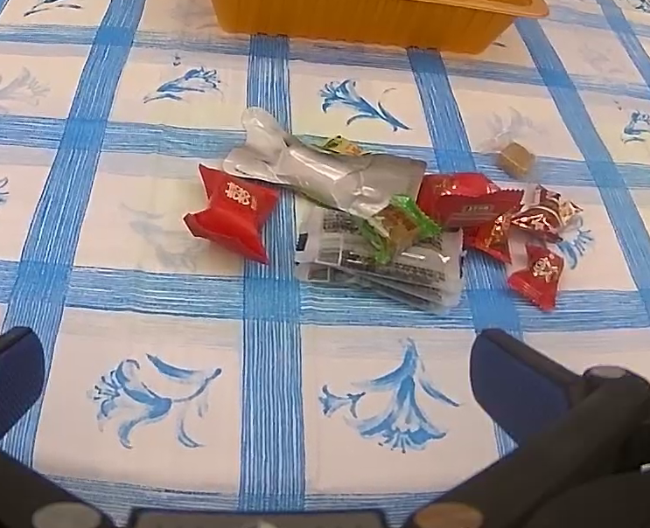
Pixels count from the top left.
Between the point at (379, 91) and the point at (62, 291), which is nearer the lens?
point at (62, 291)
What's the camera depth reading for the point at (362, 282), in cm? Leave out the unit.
32.5
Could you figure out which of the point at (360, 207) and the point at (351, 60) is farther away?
point at (351, 60)
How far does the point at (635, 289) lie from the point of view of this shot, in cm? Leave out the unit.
36.4
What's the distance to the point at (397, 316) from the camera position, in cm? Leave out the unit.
32.8
